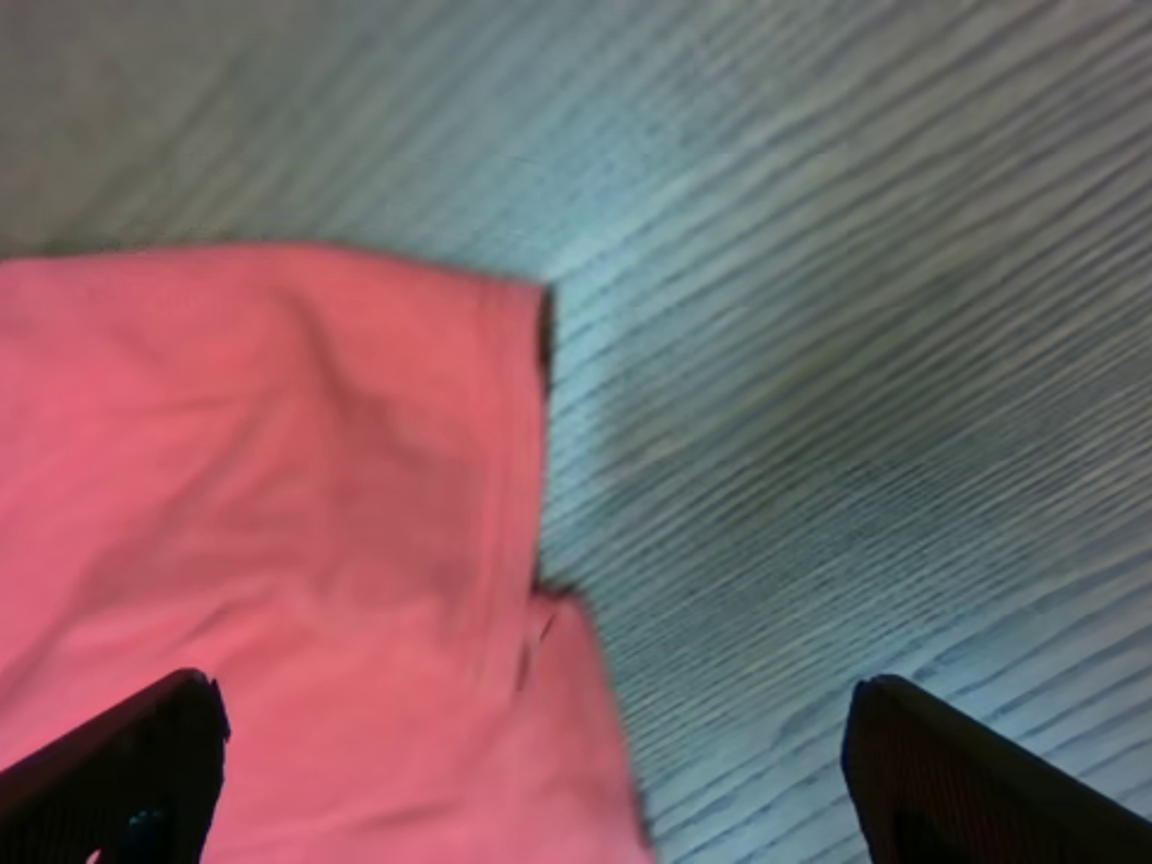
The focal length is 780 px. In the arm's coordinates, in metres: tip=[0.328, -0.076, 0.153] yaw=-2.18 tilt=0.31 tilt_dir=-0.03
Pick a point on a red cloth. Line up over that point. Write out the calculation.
Red cloth: at (147, 464)
Where the gripper would land: (624, 454)
Error right in the image ≈ -0.176 m
Error up in the image ≈ -0.010 m
Image right, in the arm's axes = (cos(yaw), sin(yaw)) = (cos(-2.18), sin(-2.18)) = (-0.572, -0.820)
Image up, in the arm's axes = (-sin(yaw), cos(yaw)) = (0.820, -0.572)
Move = error right · image right + error up · image up = -0.176 · (-0.572, -0.820) + (-0.010) · (0.820, -0.572) = (0.092, 0.150) m
Target = tip + move = (0.328, -0.076) + (0.092, 0.150) = (0.420, 0.074) m
Length of the move = √(0.092² + 0.150²) = 0.176 m
Lined up before moving (within 0.02 m)? 0.176 ≥ 0.02, so no
